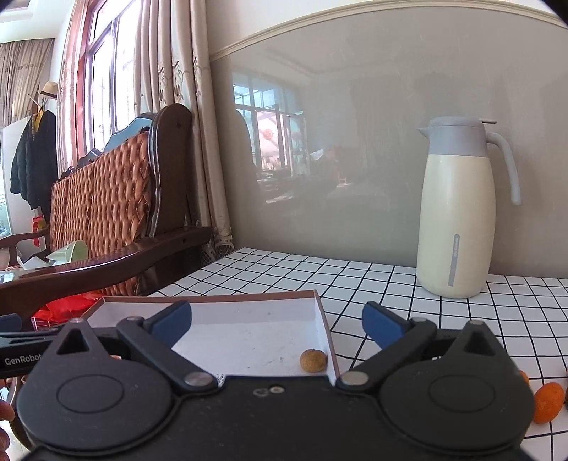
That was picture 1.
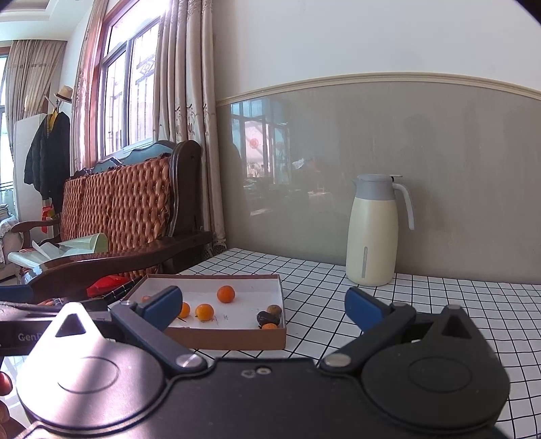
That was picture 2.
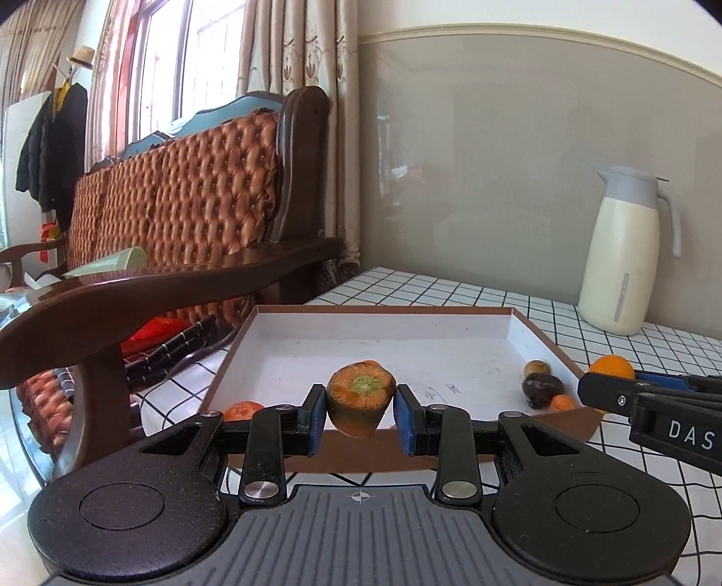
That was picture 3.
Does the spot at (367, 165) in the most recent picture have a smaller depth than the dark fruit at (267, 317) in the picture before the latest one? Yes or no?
no
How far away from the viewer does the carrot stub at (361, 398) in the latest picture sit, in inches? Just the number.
5.2
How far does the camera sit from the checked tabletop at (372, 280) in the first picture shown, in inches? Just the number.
17.2
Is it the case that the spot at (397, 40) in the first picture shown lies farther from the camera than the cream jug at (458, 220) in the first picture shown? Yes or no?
yes
